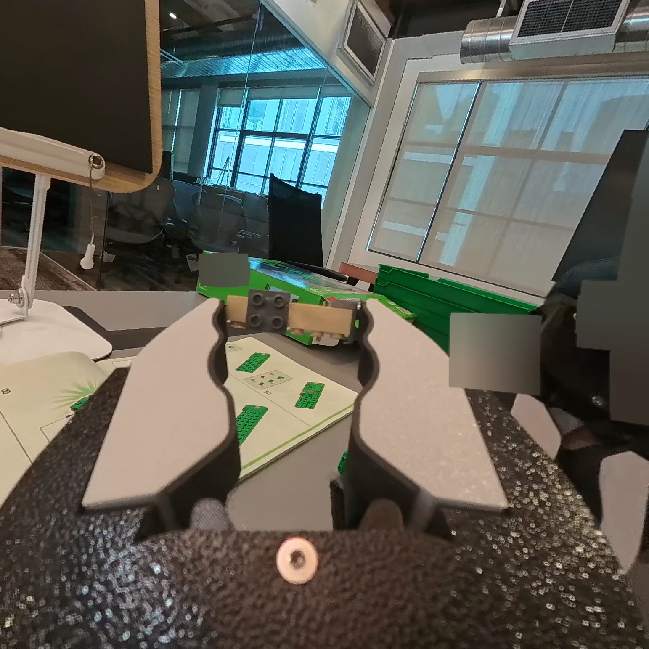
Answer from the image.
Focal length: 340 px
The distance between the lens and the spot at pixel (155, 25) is 0.32 m.
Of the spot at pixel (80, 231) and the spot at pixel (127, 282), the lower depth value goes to the spot at pixel (127, 282).
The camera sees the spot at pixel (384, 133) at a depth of 4.39 m.
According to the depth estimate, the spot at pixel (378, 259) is 4.61 m from the camera.
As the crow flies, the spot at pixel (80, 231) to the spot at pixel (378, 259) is 3.46 m.
